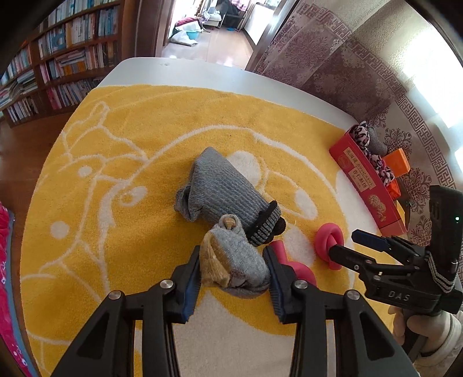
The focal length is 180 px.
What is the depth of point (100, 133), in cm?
17.2
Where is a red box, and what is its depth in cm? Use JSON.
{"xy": [346, 153], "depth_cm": 28.1}
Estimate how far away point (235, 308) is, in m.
0.150
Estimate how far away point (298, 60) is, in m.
0.326
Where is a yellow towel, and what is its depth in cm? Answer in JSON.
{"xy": [103, 227], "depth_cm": 13.8}
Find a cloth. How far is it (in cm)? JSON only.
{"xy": [232, 266], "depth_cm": 8.6}
